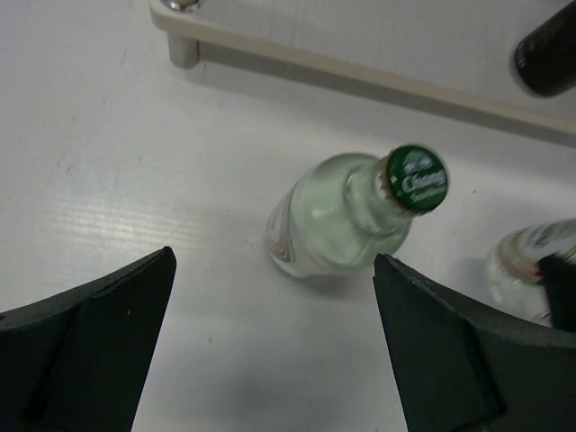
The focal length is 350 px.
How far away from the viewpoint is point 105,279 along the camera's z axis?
0.110 metres

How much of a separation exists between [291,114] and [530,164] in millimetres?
260

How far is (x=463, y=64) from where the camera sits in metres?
0.284

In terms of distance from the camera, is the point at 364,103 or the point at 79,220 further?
the point at 364,103

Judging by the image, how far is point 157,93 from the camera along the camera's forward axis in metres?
0.283

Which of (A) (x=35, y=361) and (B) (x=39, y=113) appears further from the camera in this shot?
(B) (x=39, y=113)

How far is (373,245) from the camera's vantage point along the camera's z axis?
163mm

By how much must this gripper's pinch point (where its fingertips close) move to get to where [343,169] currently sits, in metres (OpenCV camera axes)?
(0.033, -0.041, 0.017)

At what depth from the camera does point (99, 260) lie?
249mm

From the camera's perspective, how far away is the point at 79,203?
0.253 metres

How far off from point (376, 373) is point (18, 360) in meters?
0.267

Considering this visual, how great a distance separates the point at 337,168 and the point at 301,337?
0.511 ft

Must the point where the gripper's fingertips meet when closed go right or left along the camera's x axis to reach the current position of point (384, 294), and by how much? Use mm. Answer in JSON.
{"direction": "right", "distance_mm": 43}

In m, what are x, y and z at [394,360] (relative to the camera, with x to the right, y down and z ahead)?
(0.037, 0.049, 0.120)

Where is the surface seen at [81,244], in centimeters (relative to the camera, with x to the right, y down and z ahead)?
(-14.6, 1.8, 24.8)

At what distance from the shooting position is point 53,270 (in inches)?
9.49

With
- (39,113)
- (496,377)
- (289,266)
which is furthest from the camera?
(39,113)

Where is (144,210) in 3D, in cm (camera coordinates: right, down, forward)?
(-10.7, -0.6, 26.3)

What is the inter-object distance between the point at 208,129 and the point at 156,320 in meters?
0.192

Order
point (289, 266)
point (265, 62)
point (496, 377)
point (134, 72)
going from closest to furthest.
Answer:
1. point (496, 377)
2. point (289, 266)
3. point (134, 72)
4. point (265, 62)

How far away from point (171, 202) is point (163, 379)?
0.127 m

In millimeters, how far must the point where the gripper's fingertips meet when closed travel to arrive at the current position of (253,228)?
134

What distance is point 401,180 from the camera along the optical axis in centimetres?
12.8

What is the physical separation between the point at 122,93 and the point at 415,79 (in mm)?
229

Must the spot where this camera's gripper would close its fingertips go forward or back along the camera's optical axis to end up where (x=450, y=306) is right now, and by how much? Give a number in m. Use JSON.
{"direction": "back", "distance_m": 0.061}

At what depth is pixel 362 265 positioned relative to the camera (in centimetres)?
17.6
